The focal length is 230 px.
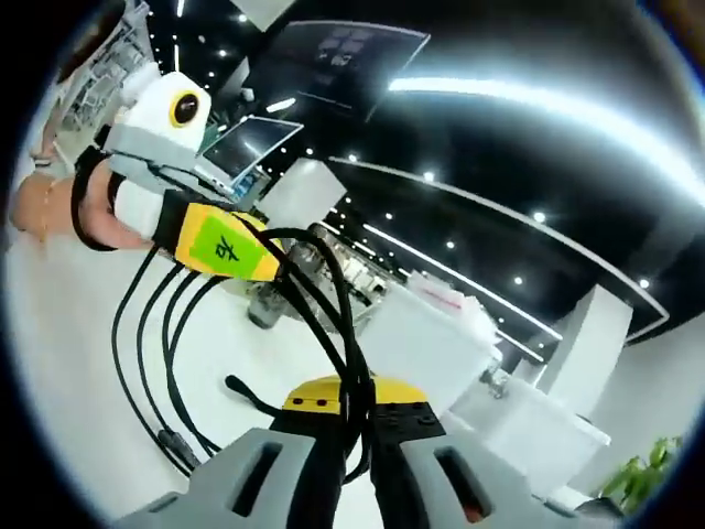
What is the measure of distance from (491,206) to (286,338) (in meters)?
2.863

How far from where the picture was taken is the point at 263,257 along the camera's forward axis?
0.289 ft

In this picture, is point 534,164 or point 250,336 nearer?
point 250,336

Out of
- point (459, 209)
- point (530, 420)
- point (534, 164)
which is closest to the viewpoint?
point (530, 420)

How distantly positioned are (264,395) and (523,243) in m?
3.710

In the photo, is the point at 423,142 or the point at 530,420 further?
the point at 423,142

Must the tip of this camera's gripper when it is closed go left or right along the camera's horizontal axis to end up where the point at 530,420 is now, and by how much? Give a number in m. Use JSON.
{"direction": "right", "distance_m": 0.382}

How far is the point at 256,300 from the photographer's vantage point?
17.56 inches

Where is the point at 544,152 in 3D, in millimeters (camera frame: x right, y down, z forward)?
(1765, -1102, 1570)

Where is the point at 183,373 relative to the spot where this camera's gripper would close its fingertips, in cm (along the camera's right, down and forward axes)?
(-20.8, 6.2, 4.8)

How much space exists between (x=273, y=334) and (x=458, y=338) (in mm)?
462

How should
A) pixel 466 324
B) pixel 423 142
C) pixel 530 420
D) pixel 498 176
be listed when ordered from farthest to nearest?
pixel 423 142, pixel 498 176, pixel 466 324, pixel 530 420

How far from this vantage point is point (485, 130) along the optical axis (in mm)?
1939

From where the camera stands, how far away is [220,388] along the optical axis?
205 millimetres

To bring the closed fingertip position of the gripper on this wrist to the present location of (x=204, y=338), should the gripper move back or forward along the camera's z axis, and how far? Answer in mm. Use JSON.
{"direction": "forward", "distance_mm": 132}

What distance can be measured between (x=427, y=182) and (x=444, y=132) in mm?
847

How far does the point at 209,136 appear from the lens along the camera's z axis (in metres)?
1.063

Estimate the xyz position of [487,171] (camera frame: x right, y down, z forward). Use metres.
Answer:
(1.500, -1.143, 2.397)

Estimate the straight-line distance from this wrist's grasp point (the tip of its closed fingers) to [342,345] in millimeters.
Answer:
678

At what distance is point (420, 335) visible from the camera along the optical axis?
627mm

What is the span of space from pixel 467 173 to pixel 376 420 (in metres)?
3.203

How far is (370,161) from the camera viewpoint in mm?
4011

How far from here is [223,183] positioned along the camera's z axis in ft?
1.428

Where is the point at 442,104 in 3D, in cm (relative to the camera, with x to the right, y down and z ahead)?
(85.6, -177.2, 201.5)

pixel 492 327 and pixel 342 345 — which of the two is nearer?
pixel 492 327

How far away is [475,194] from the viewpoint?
273.4 cm

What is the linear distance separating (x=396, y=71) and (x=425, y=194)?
355.8 cm
